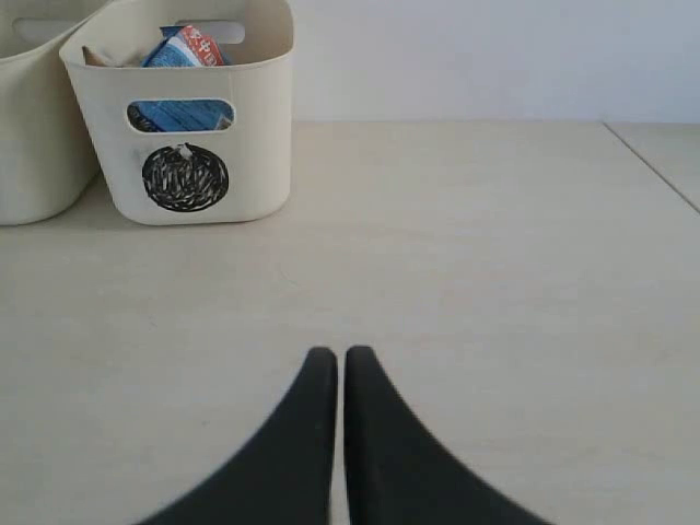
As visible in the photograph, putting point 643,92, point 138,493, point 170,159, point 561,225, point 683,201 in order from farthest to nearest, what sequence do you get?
point 643,92 > point 683,201 > point 561,225 > point 170,159 > point 138,493

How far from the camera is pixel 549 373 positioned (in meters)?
0.344

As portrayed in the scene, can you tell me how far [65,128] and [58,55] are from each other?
0.060 m

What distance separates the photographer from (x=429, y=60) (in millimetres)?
620

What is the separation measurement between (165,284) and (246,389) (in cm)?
12.4

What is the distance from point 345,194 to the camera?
0.524 metres

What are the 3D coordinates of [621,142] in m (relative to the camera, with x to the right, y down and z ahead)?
(0.317, -0.113, 0.631)

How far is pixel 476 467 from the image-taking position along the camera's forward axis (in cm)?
29.0

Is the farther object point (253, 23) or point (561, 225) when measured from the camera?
point (253, 23)

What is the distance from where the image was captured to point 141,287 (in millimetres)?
408

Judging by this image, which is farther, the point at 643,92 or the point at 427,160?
the point at 643,92

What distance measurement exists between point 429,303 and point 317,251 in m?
0.106

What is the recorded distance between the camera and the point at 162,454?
0.965 ft

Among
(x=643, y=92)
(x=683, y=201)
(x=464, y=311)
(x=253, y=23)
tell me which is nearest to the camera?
(x=464, y=311)

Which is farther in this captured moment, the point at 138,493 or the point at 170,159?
the point at 170,159

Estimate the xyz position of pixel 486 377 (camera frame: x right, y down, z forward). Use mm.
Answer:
(87, 87, 341)

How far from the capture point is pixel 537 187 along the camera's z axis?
0.539 metres

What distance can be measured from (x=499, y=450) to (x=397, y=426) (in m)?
0.244

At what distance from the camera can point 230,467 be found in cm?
7.1

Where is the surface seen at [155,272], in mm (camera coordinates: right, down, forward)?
(-150, 26, 421)

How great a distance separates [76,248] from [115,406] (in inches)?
7.00

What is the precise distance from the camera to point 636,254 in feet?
1.476

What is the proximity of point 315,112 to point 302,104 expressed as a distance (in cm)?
1.9
